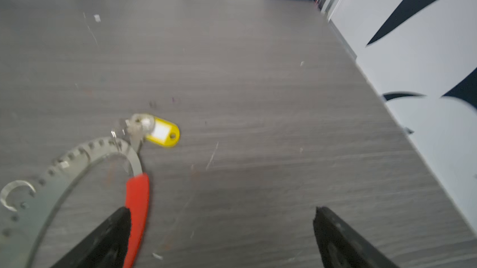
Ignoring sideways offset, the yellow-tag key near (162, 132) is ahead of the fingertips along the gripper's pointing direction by 10 cm.
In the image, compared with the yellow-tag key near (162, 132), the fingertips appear lower.
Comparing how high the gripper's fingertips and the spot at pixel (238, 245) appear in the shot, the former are higher.
